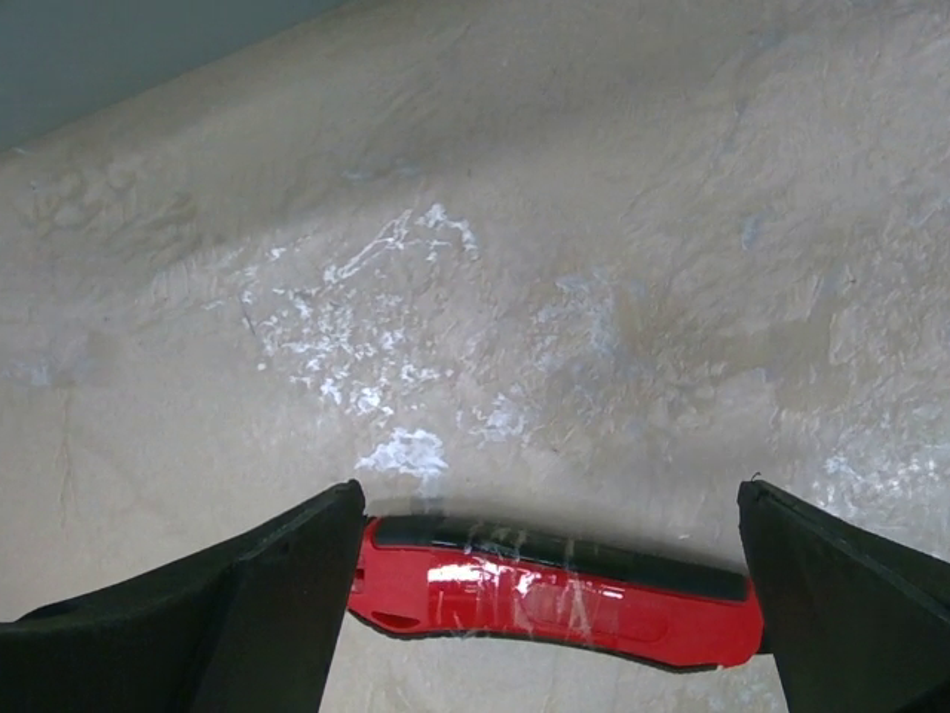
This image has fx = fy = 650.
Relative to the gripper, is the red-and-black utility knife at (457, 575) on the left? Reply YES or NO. YES
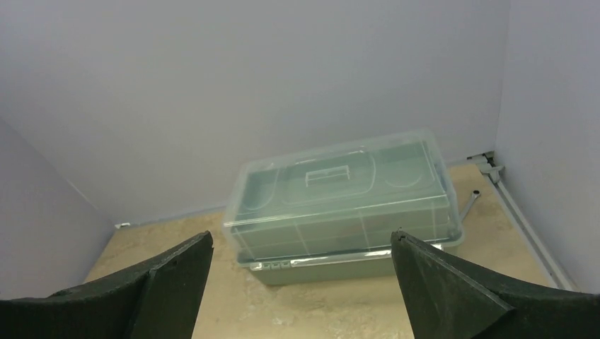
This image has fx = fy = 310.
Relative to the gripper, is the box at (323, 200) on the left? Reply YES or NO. NO
